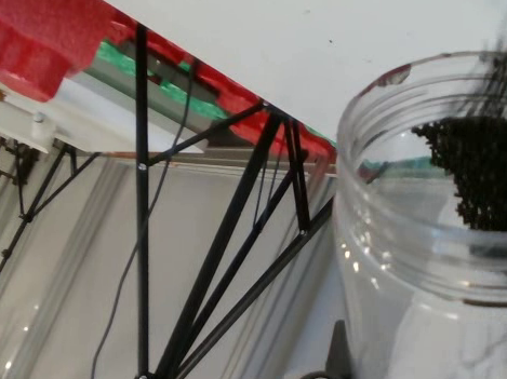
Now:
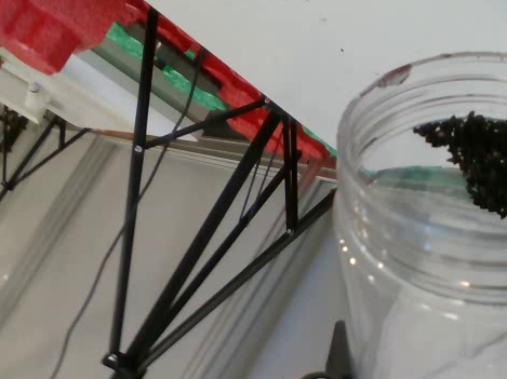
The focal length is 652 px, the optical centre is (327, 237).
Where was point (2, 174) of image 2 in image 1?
[20, 207]
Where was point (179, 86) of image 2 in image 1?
[179, 100]
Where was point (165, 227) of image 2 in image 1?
[183, 241]
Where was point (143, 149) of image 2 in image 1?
[147, 166]
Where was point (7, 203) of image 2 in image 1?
[29, 235]
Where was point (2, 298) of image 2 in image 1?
[35, 329]
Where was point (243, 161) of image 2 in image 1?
[249, 167]
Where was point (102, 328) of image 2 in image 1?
[132, 348]
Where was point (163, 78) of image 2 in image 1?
[161, 93]
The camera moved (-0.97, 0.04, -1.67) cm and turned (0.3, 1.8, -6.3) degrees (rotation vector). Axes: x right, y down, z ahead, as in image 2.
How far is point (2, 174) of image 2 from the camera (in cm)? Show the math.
In image 1: (20, 207)
Lens distortion: small
With the camera's turn undone = (20, 207) rotated by (-0.3, -1.8, 6.3) degrees = (0, 175)
Shift in x = 0 - 2 = -2 px, too small to triangulate
Depth by eye ~ 357.3 cm
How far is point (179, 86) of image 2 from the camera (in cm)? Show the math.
In image 1: (179, 100)
Lens distortion: small
With the camera's turn undone = (179, 100) rotated by (-0.3, -1.8, 6.3) degrees = (173, 86)
Shift in x = 173 - 179 = -6 px, too small to triangulate
Depth by eye ~ 127.9 cm
